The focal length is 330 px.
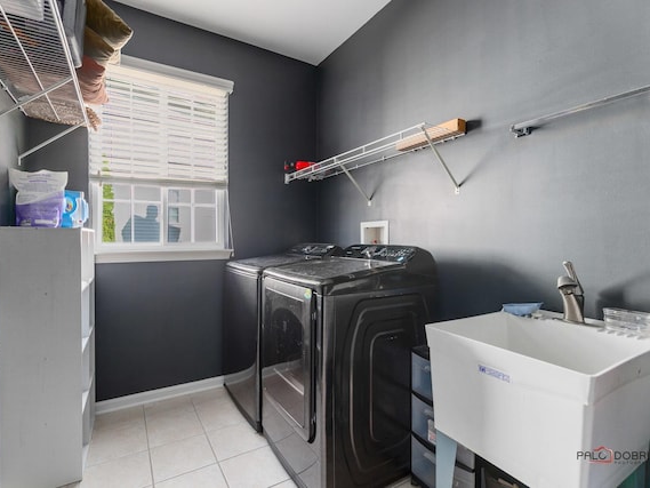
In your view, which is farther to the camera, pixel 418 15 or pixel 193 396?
pixel 193 396

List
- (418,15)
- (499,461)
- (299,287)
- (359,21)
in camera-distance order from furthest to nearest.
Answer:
(359,21)
(418,15)
(299,287)
(499,461)

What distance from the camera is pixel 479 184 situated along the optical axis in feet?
5.60

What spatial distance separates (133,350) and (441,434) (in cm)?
217

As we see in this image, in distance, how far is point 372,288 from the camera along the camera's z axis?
149 centimetres

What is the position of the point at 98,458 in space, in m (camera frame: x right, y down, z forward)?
(-1.26, 1.19, 1.79)

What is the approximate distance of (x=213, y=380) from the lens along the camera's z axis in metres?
2.65

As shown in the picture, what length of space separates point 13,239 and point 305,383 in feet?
4.86

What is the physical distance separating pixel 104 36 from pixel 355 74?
5.82 feet

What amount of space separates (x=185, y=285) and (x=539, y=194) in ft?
7.82

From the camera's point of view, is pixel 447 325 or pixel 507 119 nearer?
pixel 447 325

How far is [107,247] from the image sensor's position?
2361 mm

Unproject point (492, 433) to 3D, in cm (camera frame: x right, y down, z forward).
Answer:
(52, 58, 101)

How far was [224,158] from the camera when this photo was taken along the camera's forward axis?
2.69m

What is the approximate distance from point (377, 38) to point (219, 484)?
294 centimetres

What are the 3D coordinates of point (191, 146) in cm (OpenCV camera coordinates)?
(-106, -77, 257)

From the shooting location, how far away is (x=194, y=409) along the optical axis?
232 cm

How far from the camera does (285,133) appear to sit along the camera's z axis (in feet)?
9.73

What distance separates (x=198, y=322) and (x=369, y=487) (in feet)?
5.58

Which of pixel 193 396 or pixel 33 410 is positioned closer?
pixel 33 410

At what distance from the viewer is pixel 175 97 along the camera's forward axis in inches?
98.8

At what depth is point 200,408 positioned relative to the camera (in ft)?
7.66

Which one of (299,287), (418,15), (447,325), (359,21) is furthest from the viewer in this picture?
(359,21)
